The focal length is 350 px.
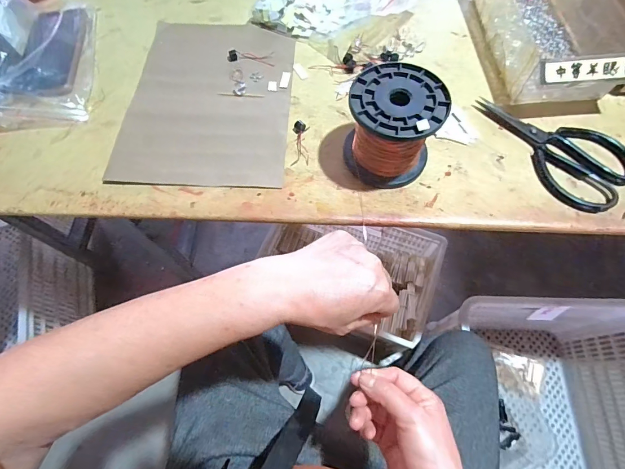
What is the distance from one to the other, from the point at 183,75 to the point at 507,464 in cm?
112.2

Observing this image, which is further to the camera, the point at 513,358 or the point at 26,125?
the point at 513,358

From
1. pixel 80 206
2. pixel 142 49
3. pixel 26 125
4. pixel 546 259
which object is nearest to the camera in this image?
pixel 80 206

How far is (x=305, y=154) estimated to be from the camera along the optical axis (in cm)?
42.0

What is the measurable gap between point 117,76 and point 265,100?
21.6 centimetres

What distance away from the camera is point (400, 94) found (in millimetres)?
342

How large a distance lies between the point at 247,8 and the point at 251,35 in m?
0.07

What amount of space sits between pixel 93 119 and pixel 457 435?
646mm

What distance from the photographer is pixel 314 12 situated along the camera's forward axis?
0.50 meters

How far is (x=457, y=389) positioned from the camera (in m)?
0.53

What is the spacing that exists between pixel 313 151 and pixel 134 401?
927mm

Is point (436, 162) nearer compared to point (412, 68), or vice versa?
point (412, 68)

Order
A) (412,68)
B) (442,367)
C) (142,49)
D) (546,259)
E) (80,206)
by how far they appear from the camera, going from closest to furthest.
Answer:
(412,68), (80,206), (142,49), (442,367), (546,259)

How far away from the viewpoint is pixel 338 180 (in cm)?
40.4

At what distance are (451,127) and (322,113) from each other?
0.16m

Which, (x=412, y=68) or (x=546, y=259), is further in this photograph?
(x=546, y=259)

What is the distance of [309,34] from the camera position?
510 mm

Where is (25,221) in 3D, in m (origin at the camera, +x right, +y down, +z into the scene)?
(-0.723, -0.032, 0.885)

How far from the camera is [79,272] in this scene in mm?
1044

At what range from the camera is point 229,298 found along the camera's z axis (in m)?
0.26

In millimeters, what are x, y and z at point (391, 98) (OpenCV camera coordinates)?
(77, -132, 340)

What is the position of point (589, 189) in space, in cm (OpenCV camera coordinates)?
(31.0, -5.1, 39.3)

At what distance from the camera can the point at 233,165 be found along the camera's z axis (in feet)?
1.36
